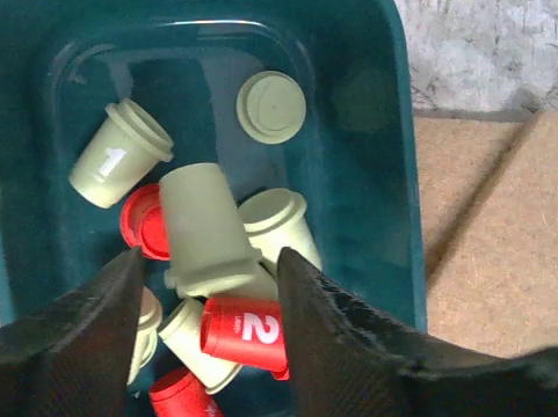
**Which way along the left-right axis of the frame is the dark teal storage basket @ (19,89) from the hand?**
left

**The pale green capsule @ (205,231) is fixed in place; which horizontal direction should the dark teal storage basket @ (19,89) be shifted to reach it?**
right

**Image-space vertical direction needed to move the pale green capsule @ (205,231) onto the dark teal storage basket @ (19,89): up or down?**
up

